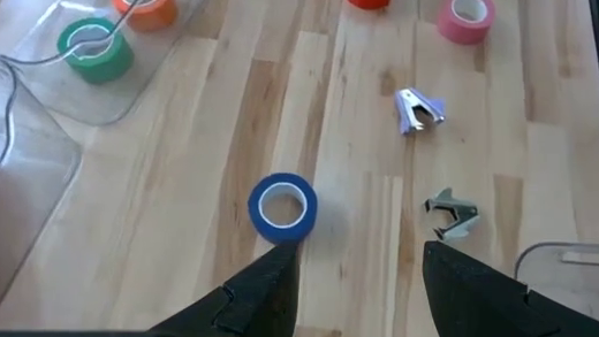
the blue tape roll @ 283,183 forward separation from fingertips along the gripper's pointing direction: 225 mm
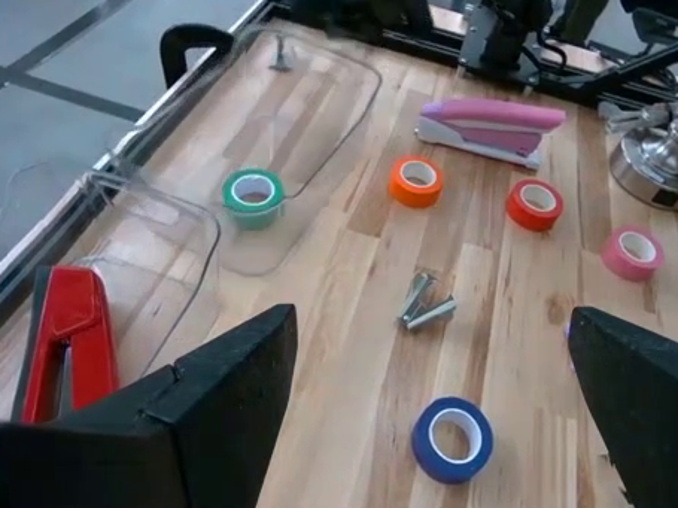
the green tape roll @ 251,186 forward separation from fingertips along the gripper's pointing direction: 393 mm
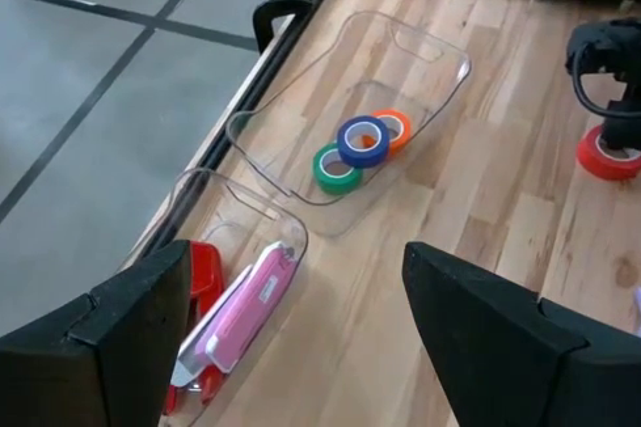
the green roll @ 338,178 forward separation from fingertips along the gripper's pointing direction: 389 mm
